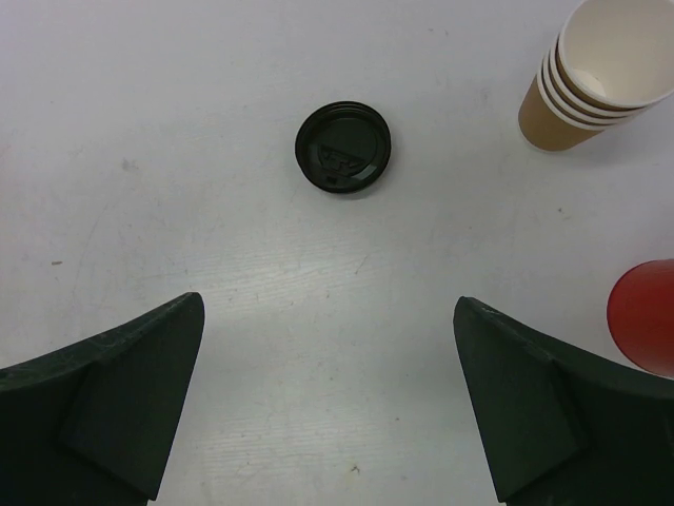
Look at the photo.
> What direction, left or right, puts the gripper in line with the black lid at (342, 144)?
right
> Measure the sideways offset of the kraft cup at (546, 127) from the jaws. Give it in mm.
right: 182 mm
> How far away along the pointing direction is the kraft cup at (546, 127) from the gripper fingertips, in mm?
224 mm
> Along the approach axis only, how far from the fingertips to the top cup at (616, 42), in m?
0.224 m
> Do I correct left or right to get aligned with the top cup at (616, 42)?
right
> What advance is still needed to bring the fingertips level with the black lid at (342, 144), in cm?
26.3 cm
